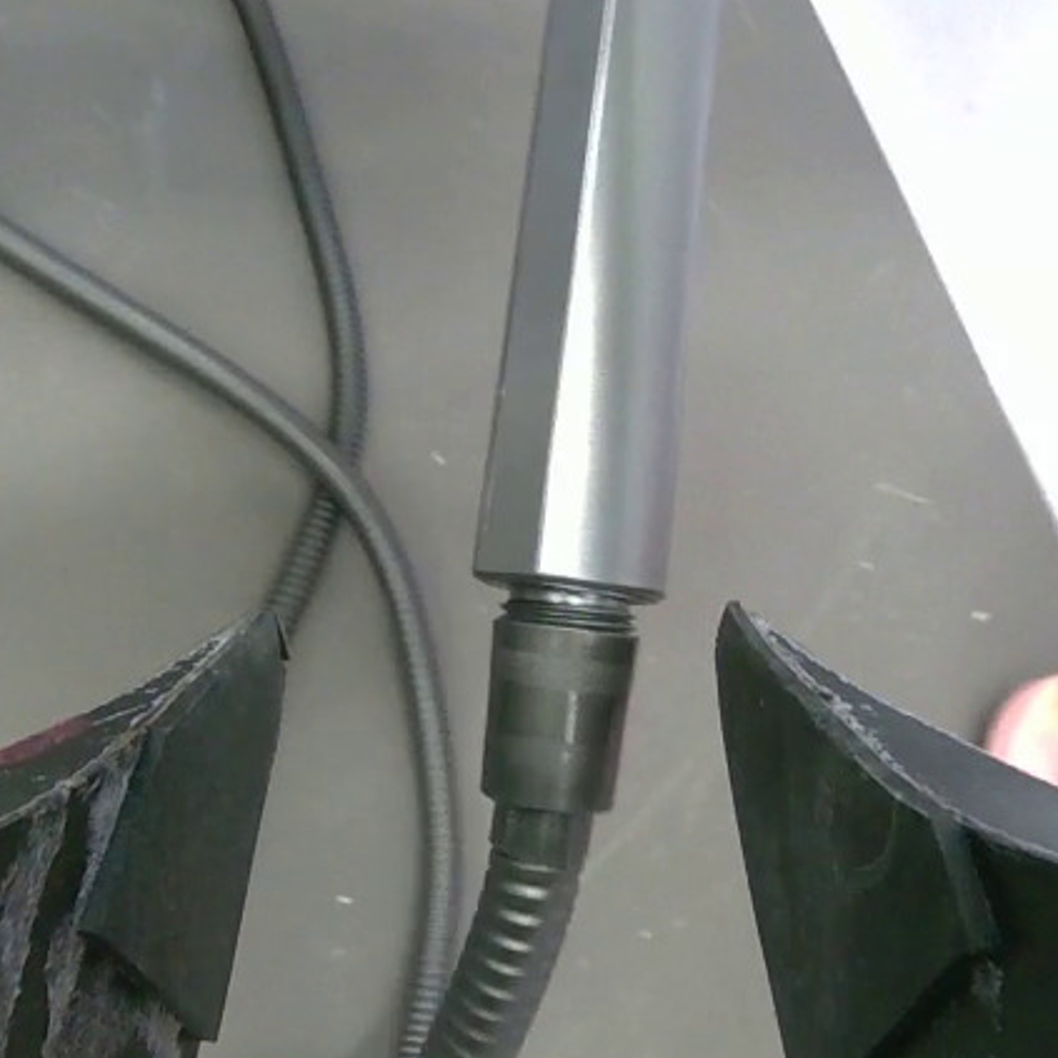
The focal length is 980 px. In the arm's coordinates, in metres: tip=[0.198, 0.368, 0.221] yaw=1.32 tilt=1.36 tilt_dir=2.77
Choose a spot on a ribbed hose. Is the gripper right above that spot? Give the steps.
Ribbed hose: pixel (536, 864)
Where the gripper would land: (502, 631)
Gap right in the image ≈ 0.006 m
Gap up in the image ≈ -0.032 m
Image right, in the arm's axes = (cos(yaw), sin(yaw)) = (cos(1.32), sin(1.32)) = (0.248, 0.969)
Image up, in the arm's axes = (-sin(yaw), cos(yaw)) = (-0.969, 0.248)
Move = gap right × image right + gap up × image up = 0.006 × (0.248, 0.969) + (-0.032) × (-0.969, 0.248) = (0.032, -0.002) m
Target = tip + move = (0.198, 0.368) + (0.032, -0.002) = (0.230, 0.366) m
Distance to move = √(0.032² + (-0.002)²) = 0.032 m
Lined up (within 0.02 m)? 0.032 ≥ 0.02, so no
